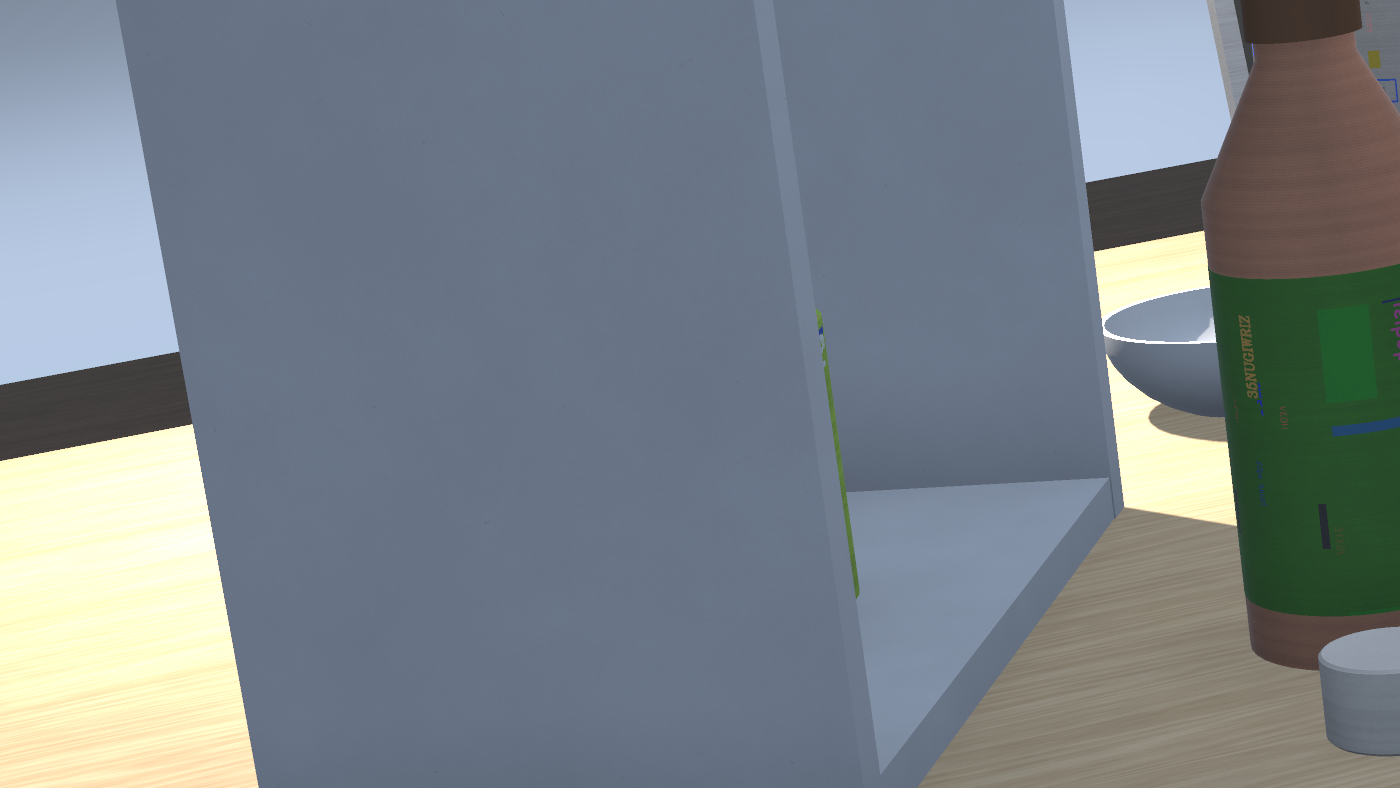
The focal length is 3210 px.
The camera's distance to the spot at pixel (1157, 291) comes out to 53.3 inches.
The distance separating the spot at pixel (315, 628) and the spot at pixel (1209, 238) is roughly 9.9 inches.
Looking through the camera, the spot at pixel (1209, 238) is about 32.9 inches away.
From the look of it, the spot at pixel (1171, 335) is 46.1 inches from the camera.
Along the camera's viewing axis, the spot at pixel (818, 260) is 40.3 inches out.
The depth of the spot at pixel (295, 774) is 31.6 inches.
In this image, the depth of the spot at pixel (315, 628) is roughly 31.1 inches.
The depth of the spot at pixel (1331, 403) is 32.2 inches.
